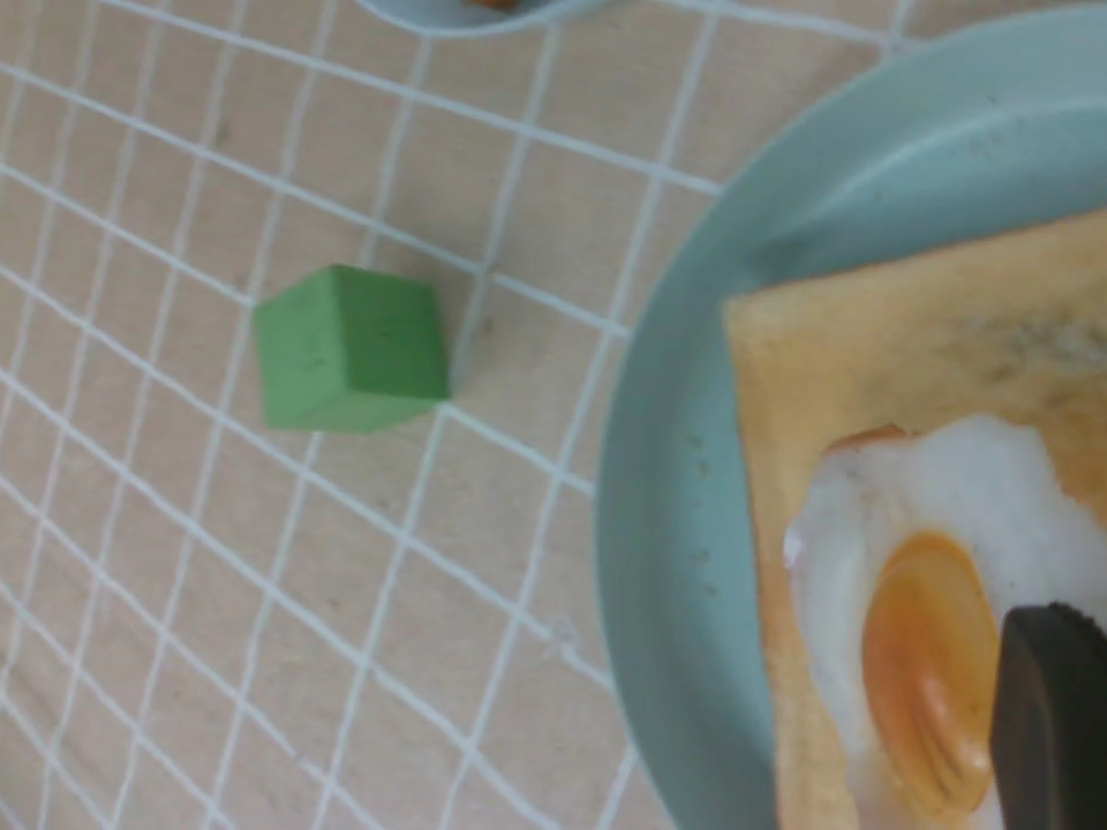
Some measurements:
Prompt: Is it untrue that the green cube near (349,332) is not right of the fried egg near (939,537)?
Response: No

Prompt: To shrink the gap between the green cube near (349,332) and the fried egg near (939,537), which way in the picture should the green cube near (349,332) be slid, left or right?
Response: Right

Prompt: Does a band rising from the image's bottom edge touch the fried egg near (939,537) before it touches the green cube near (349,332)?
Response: Yes

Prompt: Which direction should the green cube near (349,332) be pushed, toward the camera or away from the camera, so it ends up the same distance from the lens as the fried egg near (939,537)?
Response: Toward the camera

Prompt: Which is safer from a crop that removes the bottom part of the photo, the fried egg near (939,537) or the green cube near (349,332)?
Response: The green cube

